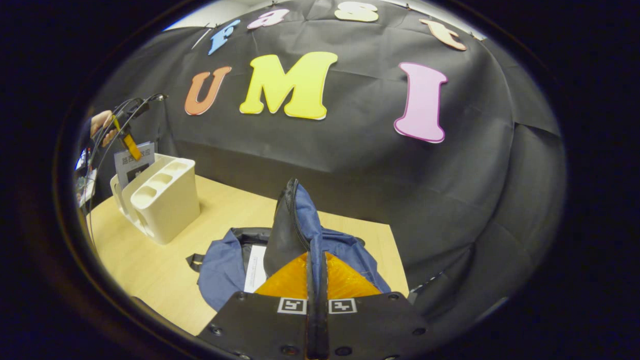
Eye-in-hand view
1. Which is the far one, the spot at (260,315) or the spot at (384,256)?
The spot at (384,256).
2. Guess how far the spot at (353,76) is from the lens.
About 43.7cm.
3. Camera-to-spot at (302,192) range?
About 18.2cm.
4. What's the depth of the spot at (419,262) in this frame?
About 53.2cm.
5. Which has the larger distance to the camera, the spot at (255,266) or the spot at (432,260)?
The spot at (432,260).
